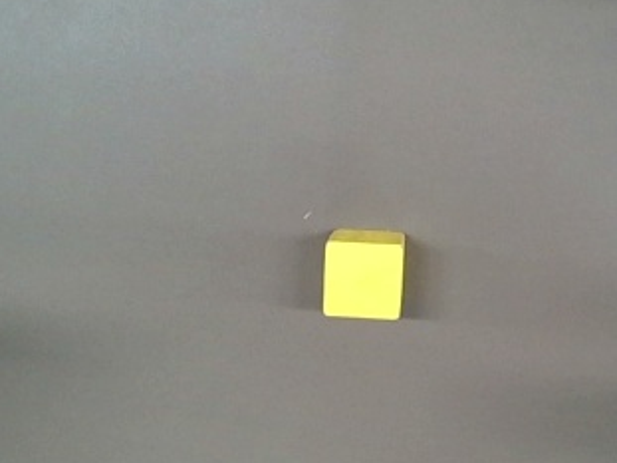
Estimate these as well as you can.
[request] Measure the point at (282,392) to the point at (604,428), straight line. (in inches) Leave out the unit.
[reply] 9.2
[request] distance from camera to the point at (588,366) (inches)? Leave out the unit.
[reply] 20.6
[request] How much distance lies between the point at (457,243) and the point at (50,20), point to point (inches)? Leave out the unit.
[reply] 12.3
[request] Tell me how far into the scene the point at (457,243) sits, measured from the camera. (in inches) Leave out the unit.
[reply] 20.6
[request] Measure how far the point at (588,366) and the point at (548,380) are from each other. (in inches) Leave out the unit.
[reply] 1.2
